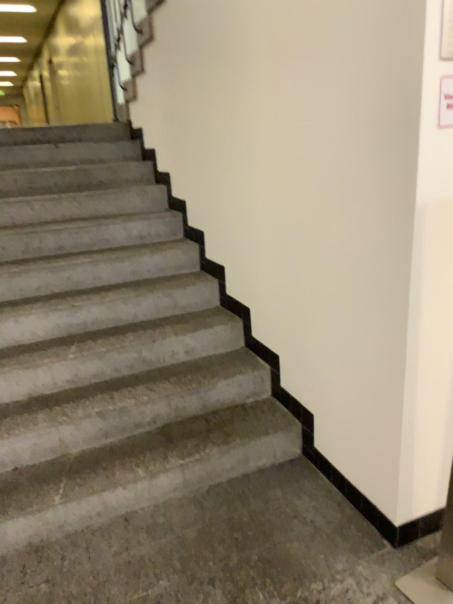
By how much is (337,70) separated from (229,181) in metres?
1.02

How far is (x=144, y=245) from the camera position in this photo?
325cm

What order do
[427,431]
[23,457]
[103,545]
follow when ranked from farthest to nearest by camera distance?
[23,457]
[103,545]
[427,431]

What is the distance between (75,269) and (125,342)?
63cm

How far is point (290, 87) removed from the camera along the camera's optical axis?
6.17 ft

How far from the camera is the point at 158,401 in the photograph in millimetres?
2318

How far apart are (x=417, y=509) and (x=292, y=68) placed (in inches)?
65.5

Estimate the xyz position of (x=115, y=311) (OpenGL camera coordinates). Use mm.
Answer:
(-602, -88, -2732)

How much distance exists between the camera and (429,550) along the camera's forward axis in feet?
5.74

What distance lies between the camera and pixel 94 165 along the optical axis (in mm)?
3775

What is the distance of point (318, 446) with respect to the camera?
2.16 m

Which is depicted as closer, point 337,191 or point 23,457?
point 337,191

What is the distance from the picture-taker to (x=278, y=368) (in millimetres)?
2434

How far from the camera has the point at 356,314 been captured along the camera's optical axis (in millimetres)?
1752

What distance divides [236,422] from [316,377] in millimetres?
493

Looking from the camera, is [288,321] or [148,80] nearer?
[288,321]

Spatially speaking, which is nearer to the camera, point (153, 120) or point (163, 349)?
point (163, 349)

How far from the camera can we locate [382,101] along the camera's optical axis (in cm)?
146

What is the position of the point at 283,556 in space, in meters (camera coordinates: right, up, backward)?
(0.20, -0.91, -1.74)

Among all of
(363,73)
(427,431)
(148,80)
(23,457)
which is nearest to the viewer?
(363,73)

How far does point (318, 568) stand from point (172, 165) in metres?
2.57

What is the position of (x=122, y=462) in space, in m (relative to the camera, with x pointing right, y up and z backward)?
(-0.43, -0.70, -2.08)

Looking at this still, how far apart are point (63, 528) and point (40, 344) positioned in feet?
3.00
